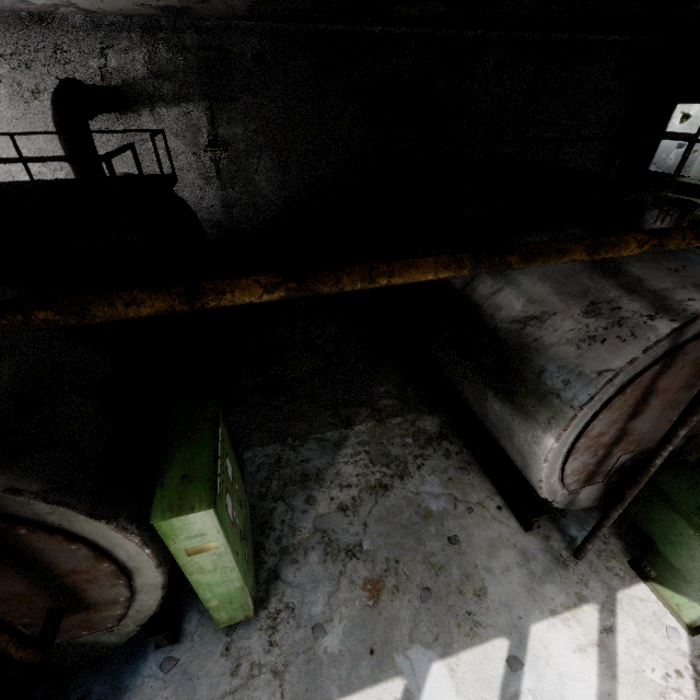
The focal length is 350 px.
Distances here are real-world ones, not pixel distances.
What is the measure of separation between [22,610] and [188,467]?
168 cm

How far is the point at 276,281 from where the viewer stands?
148cm

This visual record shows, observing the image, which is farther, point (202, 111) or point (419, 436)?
point (202, 111)

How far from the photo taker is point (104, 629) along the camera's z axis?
3.40 meters

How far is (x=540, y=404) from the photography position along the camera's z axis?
3992 mm

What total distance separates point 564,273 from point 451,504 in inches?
146

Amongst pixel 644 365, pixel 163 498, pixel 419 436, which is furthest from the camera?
pixel 419 436

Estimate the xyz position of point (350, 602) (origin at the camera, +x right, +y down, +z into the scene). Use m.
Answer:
(0.01, 3.19, 4.43)

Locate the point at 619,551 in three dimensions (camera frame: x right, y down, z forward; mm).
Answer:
(3776, 2827, 4902)

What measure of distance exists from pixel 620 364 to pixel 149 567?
4.75 m

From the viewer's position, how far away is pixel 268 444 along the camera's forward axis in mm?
6445

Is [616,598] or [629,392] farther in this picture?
[616,598]

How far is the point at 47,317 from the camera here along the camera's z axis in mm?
1307

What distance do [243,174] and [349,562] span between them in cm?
1177

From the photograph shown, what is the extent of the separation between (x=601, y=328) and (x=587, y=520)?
11.0 ft

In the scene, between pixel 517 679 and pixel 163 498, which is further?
pixel 517 679

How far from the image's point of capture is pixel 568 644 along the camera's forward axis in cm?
407

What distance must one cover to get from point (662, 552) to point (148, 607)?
5.96 meters

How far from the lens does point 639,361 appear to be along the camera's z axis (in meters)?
3.35

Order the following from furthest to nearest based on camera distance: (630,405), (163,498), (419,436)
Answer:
(419,436)
(630,405)
(163,498)

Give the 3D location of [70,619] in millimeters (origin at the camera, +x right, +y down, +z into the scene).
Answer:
(-2519, 2430, 3154)

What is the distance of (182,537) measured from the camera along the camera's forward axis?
3014 mm

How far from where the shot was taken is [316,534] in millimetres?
5113
